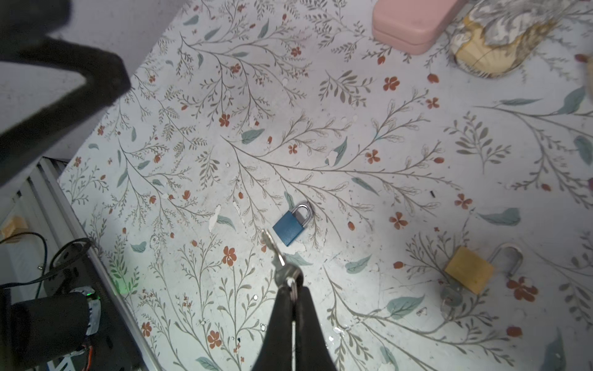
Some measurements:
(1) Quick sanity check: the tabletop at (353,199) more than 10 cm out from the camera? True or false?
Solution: True.
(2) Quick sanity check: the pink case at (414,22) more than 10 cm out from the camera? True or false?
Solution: True.
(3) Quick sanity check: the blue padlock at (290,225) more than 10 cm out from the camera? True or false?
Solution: True.
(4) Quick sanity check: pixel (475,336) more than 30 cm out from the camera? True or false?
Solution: False.
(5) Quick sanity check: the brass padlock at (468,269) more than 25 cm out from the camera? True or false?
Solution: False.
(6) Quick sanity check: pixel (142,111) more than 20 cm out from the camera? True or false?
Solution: True.
